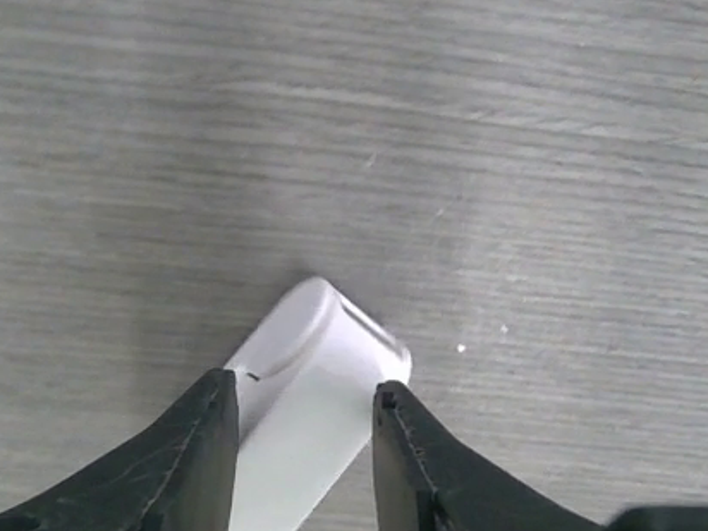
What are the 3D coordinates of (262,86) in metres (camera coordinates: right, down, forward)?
(-0.021, -0.040, 0.171)

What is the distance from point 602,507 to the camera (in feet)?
0.65

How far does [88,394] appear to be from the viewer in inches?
6.91

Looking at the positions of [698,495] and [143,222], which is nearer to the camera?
[143,222]

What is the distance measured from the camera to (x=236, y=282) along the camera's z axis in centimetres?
17.6

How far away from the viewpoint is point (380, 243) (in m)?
0.18

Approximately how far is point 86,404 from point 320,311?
0.205 feet

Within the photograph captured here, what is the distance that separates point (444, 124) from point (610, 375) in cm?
7.7

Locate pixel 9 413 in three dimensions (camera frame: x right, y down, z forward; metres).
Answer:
(-0.084, 0.036, 0.173)

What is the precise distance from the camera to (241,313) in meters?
0.18

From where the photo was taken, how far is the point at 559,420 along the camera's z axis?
0.19 m

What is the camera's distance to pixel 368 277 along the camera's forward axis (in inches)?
7.09

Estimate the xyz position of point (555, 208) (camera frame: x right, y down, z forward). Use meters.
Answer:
(0.049, -0.013, 0.184)

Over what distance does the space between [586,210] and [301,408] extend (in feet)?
0.28

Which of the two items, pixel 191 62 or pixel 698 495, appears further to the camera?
pixel 698 495

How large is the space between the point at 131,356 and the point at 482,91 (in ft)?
0.34

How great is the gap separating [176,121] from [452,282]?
0.08 metres

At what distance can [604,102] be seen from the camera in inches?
7.15

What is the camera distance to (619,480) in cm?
19.6

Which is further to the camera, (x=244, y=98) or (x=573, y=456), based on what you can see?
(x=573, y=456)
